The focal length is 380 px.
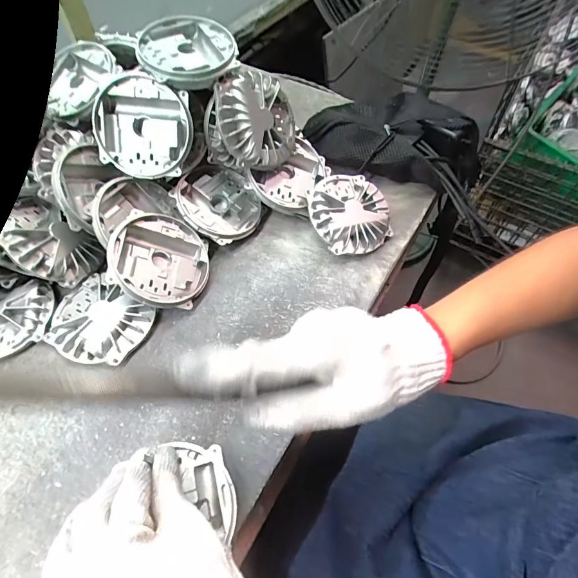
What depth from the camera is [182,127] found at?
44.0cm

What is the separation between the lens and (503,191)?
4.013 ft

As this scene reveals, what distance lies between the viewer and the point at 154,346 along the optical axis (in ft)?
1.35

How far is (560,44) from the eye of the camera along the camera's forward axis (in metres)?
1.52

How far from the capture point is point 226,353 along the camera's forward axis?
241 millimetres

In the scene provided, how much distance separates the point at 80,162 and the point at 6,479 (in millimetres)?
325

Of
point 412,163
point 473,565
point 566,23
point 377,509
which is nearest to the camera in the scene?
point 473,565

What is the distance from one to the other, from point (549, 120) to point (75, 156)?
139.4 cm

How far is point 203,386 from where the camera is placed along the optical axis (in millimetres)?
230

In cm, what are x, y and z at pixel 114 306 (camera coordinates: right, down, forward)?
(-19.2, 1.9, 41.6)

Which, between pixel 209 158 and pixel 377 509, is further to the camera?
pixel 209 158

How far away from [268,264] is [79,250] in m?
0.22

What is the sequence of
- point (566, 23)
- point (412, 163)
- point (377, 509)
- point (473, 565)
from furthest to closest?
point (566, 23) → point (412, 163) → point (377, 509) → point (473, 565)

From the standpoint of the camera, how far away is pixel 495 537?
34.1cm

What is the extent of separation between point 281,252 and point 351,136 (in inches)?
8.04

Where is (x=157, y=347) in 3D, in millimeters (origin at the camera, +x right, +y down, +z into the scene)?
(-144, 64, 412)

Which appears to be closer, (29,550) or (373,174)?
(29,550)

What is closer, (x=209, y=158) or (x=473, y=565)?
(x=473, y=565)

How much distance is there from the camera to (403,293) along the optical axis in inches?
59.73

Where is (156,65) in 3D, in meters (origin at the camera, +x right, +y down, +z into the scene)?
(-0.143, -0.242, 0.406)

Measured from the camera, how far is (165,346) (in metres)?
0.41

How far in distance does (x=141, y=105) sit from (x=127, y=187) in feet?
0.31

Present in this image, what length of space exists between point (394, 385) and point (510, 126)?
1649mm
